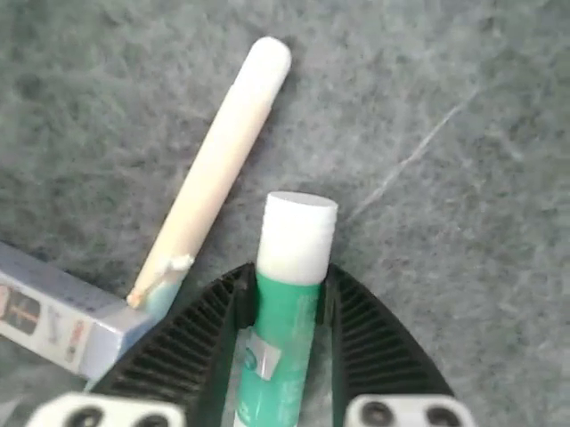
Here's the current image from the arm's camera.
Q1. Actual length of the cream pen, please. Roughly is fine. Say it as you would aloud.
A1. eight centimetres

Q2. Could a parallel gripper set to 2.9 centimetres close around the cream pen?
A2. yes

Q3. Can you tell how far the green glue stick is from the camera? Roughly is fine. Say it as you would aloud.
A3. eleven centimetres

